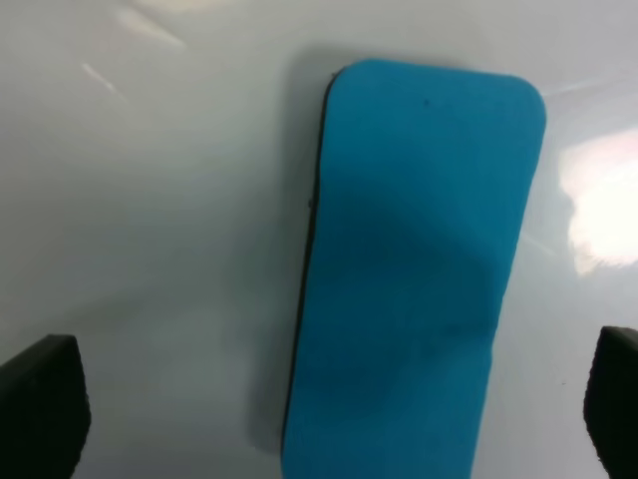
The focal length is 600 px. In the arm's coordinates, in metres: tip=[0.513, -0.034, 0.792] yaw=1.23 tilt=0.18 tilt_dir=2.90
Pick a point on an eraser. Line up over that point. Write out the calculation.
Eraser: at (419, 270)
Where the gripper would land: (337, 349)
Error right in the image ≈ 0.019 m
Error up in the image ≈ 0.019 m
Image right, in the arm's axes = (cos(yaw), sin(yaw)) = (cos(1.23), sin(1.23)) = (0.334, 0.942)
Image up, in the arm's axes = (-sin(yaw), cos(yaw)) = (-0.942, 0.334)
Move = error right × image right + error up × image up = 0.019 × (0.334, 0.942) + 0.019 × (-0.942, 0.334) = (-0.012, 0.024) m
Goal = tip + move = (0.513, -0.034) + (-0.012, 0.024) = (0.501, -0.010) m
Length of the move = √((-0.012)² + 0.024²) = 0.027 m
Already lined up (within 0.02 m)? 0.027 ≥ 0.02, so no
